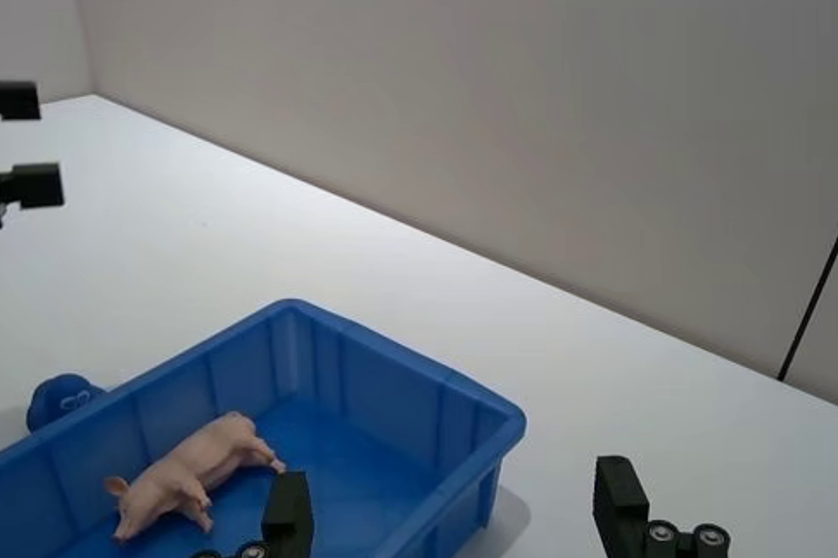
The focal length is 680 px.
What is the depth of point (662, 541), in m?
0.149
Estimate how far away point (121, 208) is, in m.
0.673
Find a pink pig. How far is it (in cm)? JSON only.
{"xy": [203, 460], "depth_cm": 36.8}
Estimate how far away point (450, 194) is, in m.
0.644
